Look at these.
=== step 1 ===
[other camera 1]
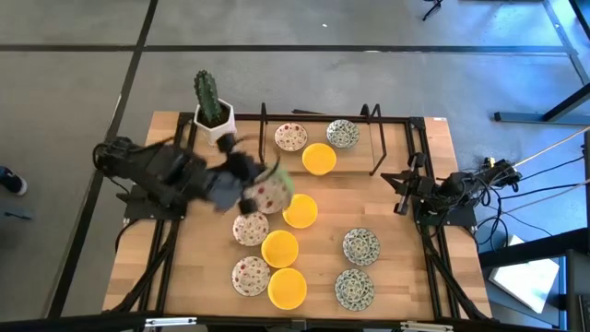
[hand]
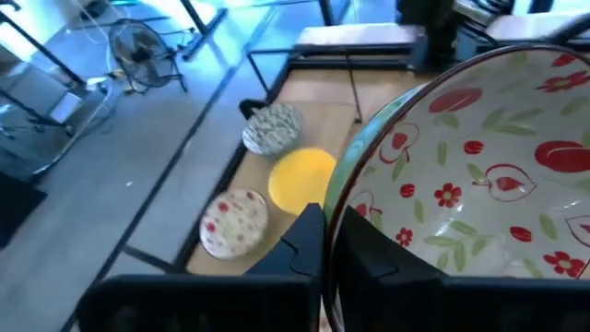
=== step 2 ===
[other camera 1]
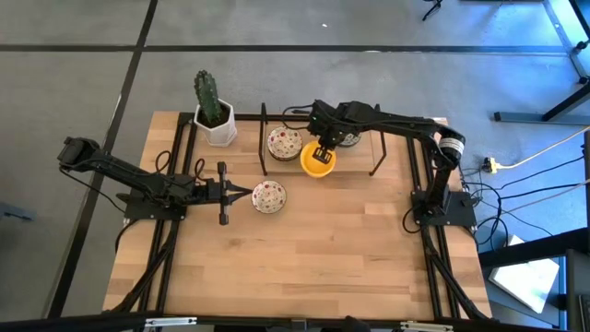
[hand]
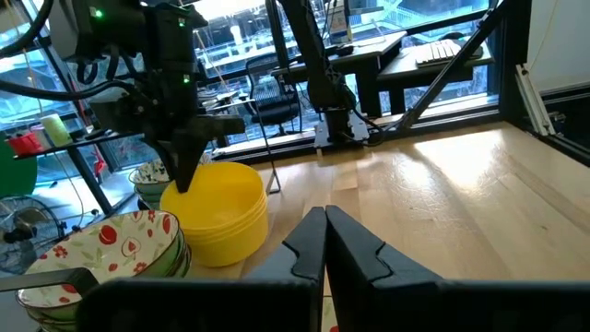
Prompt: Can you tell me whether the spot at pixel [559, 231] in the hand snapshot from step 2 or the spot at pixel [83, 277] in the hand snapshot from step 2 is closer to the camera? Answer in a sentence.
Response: The spot at pixel [83, 277] in the hand snapshot from step 2 is closest.

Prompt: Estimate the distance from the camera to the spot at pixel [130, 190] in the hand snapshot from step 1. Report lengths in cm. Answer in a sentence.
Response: It's 207.3 centimeters away.

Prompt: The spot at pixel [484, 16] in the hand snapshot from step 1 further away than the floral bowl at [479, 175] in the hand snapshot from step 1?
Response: Yes.

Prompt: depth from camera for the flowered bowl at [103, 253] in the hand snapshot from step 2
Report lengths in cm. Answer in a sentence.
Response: It's about 30.2 centimeters away.

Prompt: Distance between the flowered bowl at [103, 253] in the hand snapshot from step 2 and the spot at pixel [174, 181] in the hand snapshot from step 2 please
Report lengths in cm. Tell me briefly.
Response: 11.2 centimeters

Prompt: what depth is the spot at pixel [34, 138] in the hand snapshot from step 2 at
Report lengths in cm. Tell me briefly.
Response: 205.5 centimeters or so.

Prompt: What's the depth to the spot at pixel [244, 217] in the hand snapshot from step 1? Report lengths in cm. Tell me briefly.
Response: 51.0 centimeters or so.

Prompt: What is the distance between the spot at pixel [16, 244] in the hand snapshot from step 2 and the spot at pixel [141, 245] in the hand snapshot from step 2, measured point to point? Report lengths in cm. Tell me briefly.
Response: Estimated: 258.6 centimeters.

